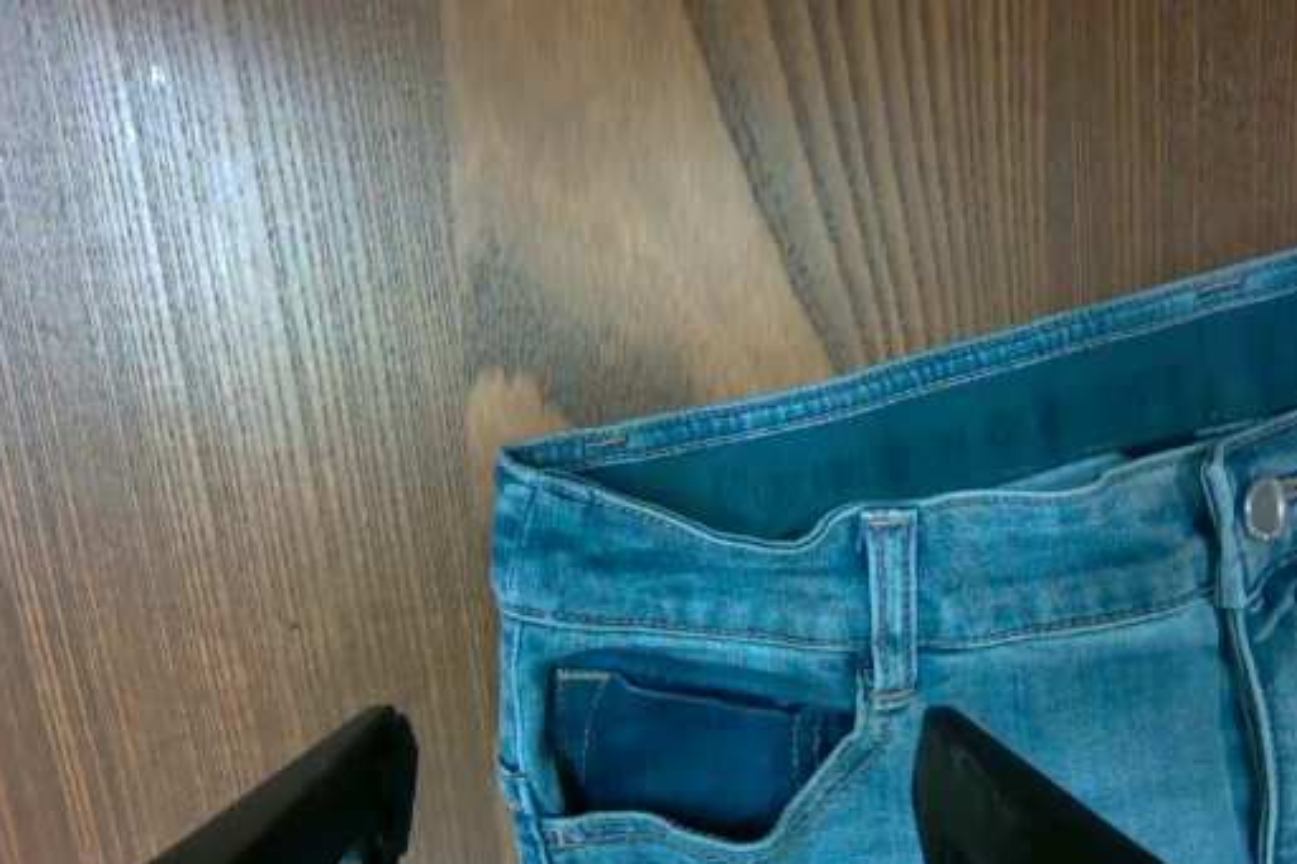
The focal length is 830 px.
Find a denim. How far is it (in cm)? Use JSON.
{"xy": [938, 530], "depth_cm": 20.6}
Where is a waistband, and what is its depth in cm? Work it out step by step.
Location: (680, 518)
Endpoints: (971, 342), (1044, 632)
Apparent size = √((1044 - 971)² + (632 - 342)²) = 299 px
True size ≈ 7.6 cm
Distance = focal length × true size / apparent size = 830 × 7.6 / 299 = 21.1 cm
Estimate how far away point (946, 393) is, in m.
0.21
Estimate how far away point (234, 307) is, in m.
0.21
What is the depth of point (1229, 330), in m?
0.21
